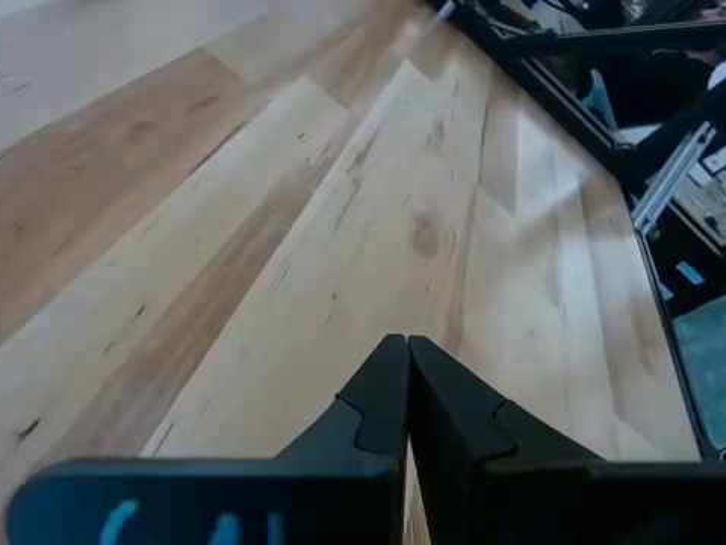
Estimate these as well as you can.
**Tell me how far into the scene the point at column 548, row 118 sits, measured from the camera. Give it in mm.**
588 millimeters.

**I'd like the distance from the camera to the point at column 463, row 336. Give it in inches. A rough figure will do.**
10 inches.

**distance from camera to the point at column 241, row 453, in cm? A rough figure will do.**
15 centimeters.

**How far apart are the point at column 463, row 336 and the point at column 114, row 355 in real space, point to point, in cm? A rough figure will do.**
16 centimeters.

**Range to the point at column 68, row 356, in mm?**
132 millimeters.

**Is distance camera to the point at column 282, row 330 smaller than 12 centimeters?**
No.

